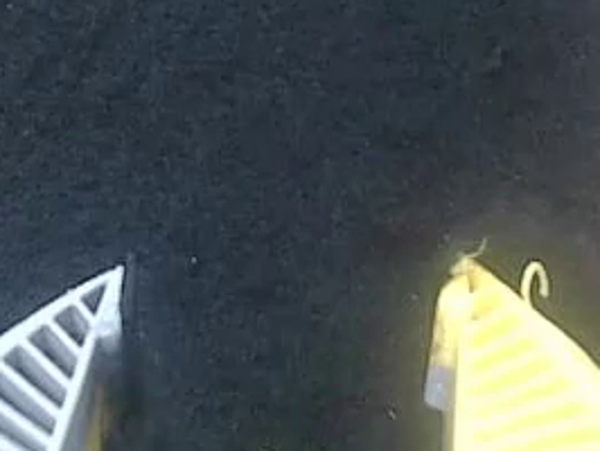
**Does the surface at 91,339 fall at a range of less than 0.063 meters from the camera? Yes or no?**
no

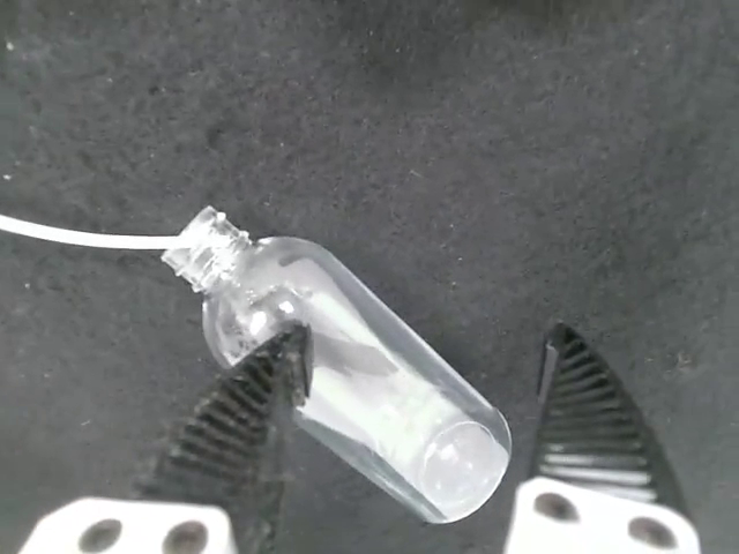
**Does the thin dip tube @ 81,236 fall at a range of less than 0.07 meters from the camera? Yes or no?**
no

